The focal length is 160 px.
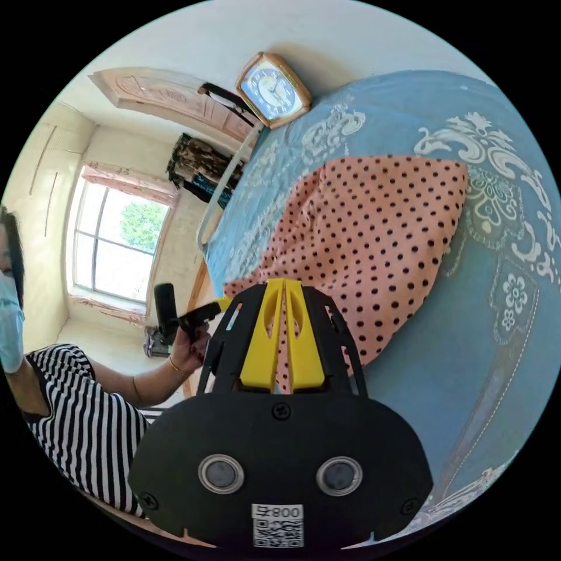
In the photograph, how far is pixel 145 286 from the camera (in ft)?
10.906

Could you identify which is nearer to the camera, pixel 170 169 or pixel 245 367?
pixel 245 367

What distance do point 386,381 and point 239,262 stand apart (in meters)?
0.564

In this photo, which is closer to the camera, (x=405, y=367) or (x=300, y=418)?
(x=300, y=418)

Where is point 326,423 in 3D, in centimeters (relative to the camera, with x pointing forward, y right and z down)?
(4.1, 1.4, 4.4)

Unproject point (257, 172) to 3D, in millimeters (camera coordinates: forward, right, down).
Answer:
(748, -135, -604)

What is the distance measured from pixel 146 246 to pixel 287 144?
3.936 meters

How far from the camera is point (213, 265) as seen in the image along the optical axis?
883 mm

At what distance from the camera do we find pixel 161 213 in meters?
2.716

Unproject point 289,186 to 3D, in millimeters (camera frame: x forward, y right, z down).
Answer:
(472, 22, -322)

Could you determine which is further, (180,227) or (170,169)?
(180,227)

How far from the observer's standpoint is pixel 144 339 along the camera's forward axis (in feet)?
11.733

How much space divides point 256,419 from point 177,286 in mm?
4518

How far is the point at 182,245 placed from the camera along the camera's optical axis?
3256 mm

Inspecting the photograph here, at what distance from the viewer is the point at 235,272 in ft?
1.988

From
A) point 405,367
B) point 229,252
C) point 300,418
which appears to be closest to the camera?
point 300,418

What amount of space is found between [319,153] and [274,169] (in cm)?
27.2

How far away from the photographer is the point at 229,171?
35.79 inches

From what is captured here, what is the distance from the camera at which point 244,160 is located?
2006 mm

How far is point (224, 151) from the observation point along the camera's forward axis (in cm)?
185.6

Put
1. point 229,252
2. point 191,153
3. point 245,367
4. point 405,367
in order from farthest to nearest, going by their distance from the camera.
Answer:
point 191,153, point 229,252, point 405,367, point 245,367

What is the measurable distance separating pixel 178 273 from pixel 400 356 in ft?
14.270

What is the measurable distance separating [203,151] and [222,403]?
2.822 metres
